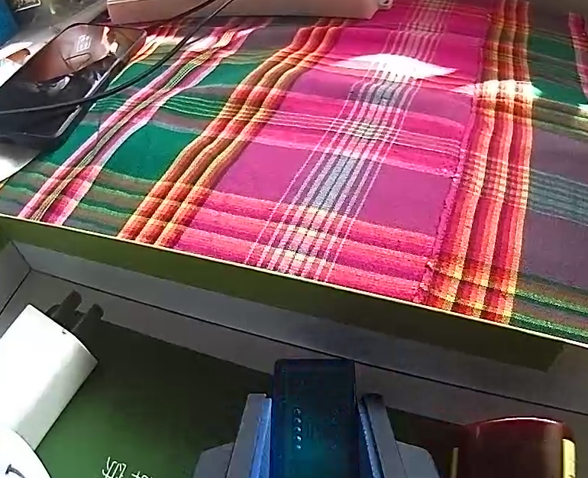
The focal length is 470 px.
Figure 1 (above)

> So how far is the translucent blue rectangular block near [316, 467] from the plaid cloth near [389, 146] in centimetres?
15.2 centimeters
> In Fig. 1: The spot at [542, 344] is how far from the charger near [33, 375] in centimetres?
14.6 centimeters
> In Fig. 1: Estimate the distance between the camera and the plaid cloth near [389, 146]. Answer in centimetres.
21.3 centimeters
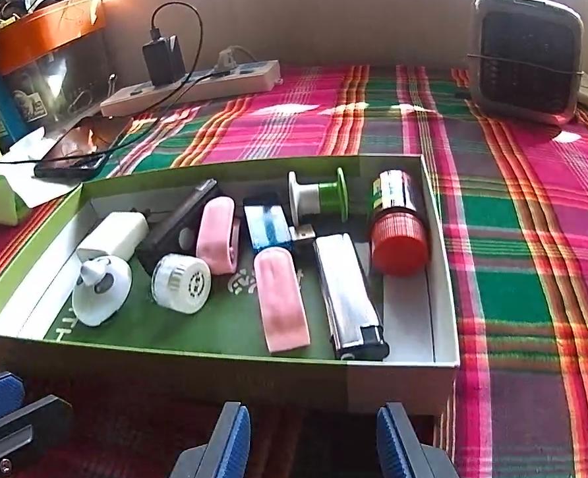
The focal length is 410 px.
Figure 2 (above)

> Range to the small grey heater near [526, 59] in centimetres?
32.3 centimeters
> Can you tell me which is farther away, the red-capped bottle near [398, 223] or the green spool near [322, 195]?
the green spool
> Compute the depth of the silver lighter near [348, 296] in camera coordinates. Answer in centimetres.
18.1 centimeters
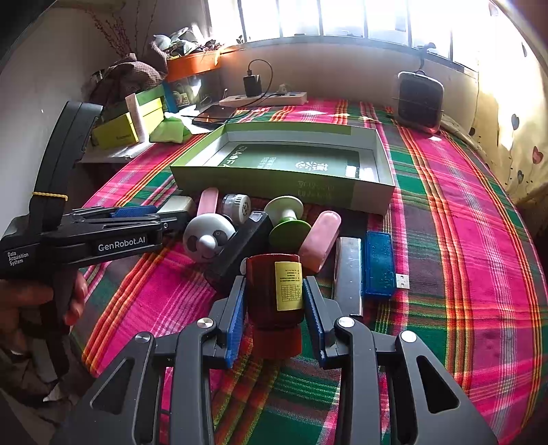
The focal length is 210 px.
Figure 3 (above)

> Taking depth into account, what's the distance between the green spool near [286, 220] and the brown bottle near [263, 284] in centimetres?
5.6 centimeters
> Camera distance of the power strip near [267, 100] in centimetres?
50.7 centimeters
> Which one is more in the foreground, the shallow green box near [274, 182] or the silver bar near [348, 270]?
the silver bar
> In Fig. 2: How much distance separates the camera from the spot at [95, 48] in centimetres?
63.3 centimeters
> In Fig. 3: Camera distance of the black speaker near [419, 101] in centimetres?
30.5 centimeters
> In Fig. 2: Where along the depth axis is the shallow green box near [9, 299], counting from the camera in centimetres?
20.2 centimeters
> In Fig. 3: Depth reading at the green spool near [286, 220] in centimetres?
14.7 centimeters
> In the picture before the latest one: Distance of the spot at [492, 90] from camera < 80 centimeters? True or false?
true
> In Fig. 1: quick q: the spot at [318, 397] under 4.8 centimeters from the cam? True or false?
false
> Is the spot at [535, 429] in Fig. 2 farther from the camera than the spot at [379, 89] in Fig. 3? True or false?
false
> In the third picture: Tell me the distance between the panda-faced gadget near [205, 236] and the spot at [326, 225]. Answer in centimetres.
9.3 centimeters
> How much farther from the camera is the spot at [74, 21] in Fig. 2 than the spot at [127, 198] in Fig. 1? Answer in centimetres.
33.3 centimeters
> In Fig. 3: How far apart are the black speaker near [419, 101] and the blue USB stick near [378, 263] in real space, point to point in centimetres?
41.9 centimeters
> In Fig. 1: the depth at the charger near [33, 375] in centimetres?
12.7 centimeters
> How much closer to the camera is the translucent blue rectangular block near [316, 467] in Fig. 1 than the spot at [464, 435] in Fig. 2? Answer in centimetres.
2.7 centimeters
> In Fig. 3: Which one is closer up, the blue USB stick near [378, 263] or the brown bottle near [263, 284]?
the brown bottle
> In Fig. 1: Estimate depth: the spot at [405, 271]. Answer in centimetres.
16.3 centimeters
